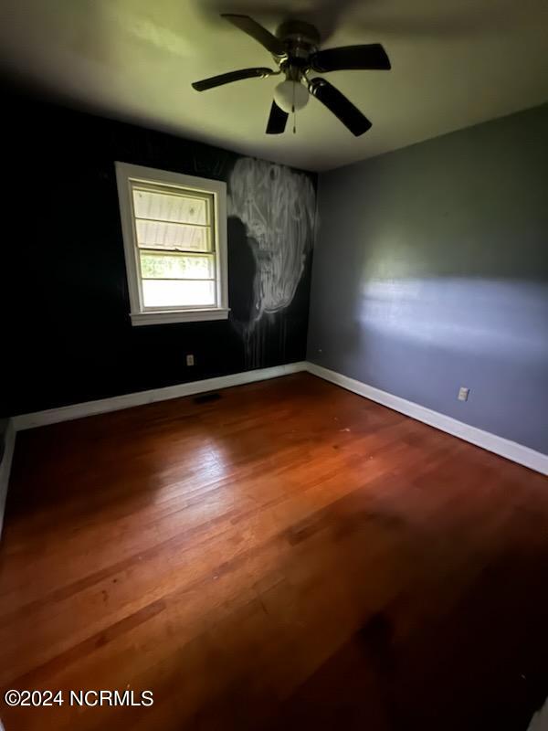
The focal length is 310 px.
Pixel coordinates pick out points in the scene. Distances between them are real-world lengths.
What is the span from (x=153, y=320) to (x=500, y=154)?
305 cm

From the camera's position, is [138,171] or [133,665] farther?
[138,171]

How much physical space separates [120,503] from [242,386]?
1961mm

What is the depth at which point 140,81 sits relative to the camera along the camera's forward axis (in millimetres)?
1856

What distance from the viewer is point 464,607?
1.31m

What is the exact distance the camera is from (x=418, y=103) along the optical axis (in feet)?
6.57

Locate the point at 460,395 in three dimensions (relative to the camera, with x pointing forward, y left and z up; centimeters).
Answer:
(260, -159, -25)

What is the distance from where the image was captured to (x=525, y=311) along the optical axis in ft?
7.13

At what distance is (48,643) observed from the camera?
1.14m

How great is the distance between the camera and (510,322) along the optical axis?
7.39ft

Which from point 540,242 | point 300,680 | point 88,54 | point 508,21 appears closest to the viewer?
point 300,680

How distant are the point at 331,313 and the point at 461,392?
1664 millimetres

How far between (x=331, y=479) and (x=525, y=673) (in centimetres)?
115

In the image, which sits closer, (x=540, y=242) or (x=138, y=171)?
(x=540, y=242)

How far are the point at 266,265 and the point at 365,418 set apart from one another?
198 centimetres

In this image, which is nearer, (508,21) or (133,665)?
(133,665)

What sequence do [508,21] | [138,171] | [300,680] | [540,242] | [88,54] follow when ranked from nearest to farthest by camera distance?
[300,680] < [508,21] < [88,54] < [540,242] < [138,171]

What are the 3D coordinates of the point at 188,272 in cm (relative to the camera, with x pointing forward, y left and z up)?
(309, 86, 94)

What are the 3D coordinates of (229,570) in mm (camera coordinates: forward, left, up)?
(1426, 207, -958)

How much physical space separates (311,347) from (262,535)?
2.74 metres

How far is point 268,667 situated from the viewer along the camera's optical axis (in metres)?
1.08

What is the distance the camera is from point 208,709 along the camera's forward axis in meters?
0.97

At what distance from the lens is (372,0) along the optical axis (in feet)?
4.12
